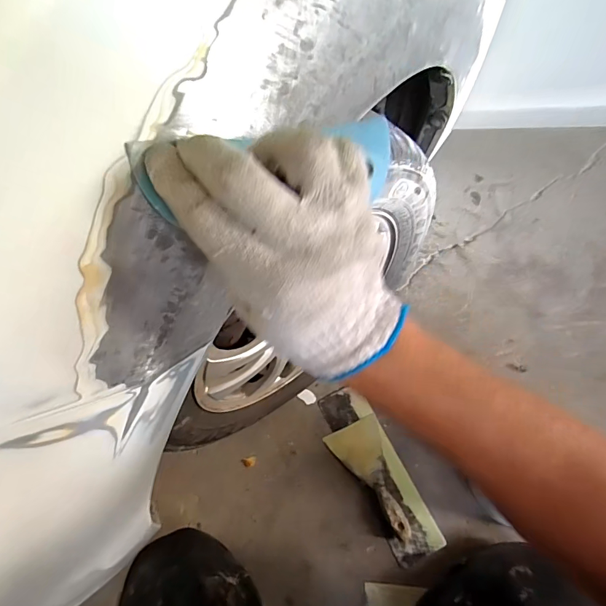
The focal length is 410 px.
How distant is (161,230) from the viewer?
0.213 meters

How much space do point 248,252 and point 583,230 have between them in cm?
109.6

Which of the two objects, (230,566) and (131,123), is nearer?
(131,123)

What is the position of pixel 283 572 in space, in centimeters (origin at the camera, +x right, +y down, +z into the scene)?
(-3.3, 44.7, 68.4)

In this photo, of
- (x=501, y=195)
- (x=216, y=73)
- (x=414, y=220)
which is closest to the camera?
(x=216, y=73)

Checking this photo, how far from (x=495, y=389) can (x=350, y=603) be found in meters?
0.619

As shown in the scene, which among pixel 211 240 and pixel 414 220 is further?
pixel 414 220

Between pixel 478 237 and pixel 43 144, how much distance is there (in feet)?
3.235

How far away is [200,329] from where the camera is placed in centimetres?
27.3

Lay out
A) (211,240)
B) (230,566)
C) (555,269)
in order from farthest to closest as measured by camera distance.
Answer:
(555,269)
(230,566)
(211,240)

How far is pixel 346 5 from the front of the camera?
255 mm

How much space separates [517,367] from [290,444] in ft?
1.559

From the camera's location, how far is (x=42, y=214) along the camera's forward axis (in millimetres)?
178

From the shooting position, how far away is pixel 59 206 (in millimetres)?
181

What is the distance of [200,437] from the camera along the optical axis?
0.597 metres

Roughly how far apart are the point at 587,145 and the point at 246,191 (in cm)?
131.5

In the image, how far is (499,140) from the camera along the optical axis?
1112 mm

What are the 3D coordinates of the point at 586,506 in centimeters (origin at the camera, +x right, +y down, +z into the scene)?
(14.3, 10.3, 20.8)

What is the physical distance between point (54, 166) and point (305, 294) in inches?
4.69

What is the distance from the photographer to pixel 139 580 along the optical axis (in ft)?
1.551

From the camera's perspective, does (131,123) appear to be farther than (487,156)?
No

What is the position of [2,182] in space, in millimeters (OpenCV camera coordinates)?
(-119, -48, 164)

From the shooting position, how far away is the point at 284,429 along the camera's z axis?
2.558 feet
